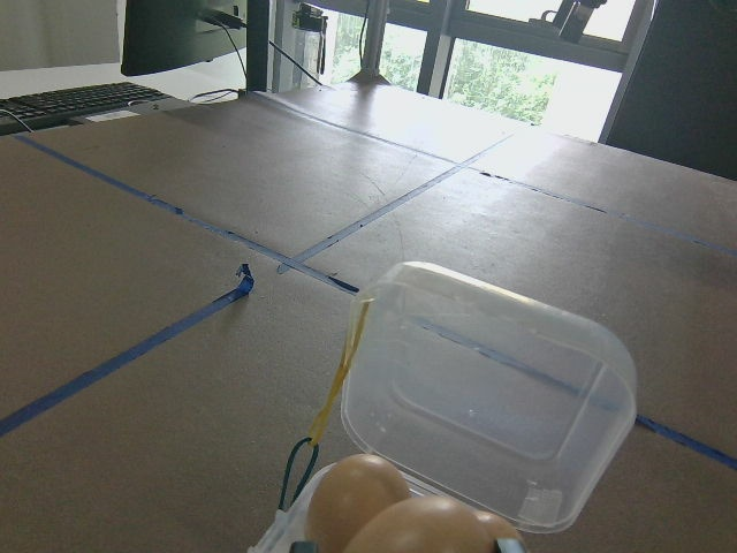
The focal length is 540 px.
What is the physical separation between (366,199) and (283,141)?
0.206m

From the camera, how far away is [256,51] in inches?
39.14

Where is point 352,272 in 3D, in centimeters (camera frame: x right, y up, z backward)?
(-1.4, 0.6, -46.7)

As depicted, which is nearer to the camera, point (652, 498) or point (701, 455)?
point (652, 498)

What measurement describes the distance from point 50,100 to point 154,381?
2.807 feet

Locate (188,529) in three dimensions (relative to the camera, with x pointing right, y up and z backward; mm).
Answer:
(-82, -114, -243)

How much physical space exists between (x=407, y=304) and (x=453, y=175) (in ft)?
1.847

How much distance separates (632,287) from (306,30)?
0.944m

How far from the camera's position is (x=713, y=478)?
32.1 centimetres

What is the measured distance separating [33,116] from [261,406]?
80.3 centimetres

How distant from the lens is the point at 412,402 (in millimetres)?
287

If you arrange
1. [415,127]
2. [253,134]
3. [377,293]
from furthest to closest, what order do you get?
1. [415,127]
2. [253,134]
3. [377,293]

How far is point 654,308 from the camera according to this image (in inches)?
19.59

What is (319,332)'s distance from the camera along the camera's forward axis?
386mm

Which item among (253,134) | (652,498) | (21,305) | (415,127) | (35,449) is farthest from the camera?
(415,127)

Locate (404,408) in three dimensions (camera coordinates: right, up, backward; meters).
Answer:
(0.019, -0.068, -0.284)

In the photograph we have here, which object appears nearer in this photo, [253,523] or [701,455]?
[253,523]

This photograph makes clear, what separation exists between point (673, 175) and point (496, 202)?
1.461ft

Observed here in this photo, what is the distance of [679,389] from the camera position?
1.292 feet

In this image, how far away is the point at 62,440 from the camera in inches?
10.76

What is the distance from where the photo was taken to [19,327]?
1.118 ft

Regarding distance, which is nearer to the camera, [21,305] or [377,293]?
[377,293]

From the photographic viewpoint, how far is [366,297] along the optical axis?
20.3 cm
